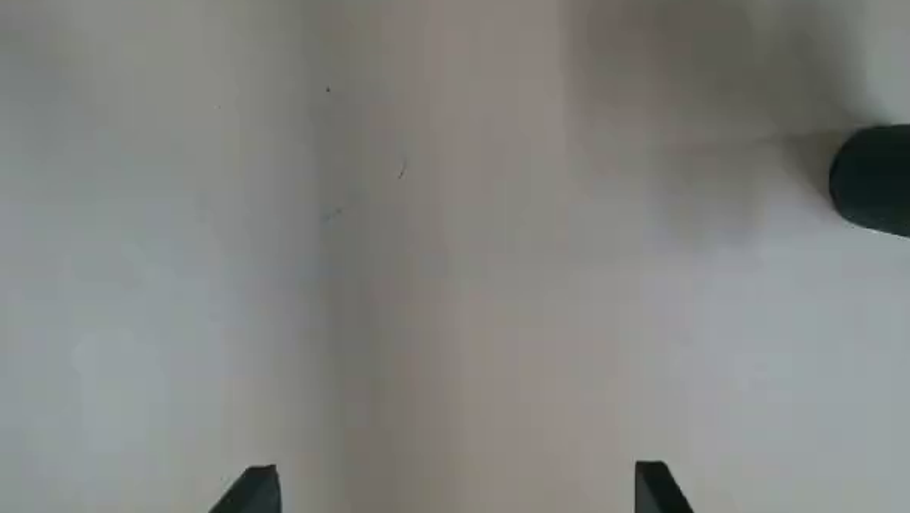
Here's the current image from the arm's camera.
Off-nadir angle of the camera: 11°
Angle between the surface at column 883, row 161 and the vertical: 4°
